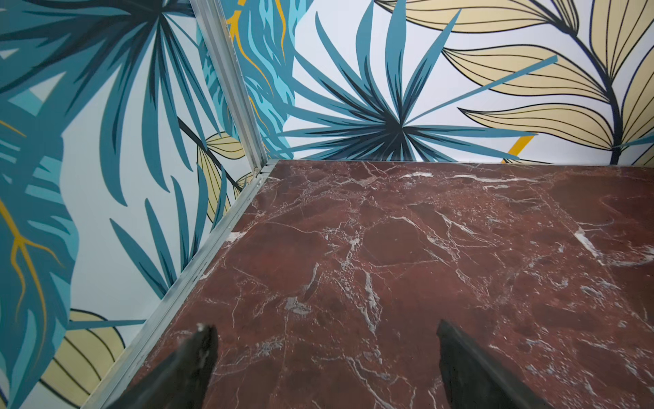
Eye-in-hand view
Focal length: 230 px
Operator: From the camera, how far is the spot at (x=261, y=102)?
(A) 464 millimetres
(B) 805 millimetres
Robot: (A) 464 millimetres
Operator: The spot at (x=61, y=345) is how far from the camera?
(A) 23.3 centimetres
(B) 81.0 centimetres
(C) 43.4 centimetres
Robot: (A) 23.3 centimetres
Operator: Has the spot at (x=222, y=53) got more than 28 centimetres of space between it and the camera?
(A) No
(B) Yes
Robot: (B) Yes
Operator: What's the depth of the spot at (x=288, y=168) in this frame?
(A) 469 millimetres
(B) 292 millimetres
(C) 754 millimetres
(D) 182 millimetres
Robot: (A) 469 millimetres
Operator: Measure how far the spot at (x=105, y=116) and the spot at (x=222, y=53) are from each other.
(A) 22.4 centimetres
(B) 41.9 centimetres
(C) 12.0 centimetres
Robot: (A) 22.4 centimetres
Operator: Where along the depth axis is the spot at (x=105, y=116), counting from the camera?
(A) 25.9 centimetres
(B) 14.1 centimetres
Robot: (A) 25.9 centimetres
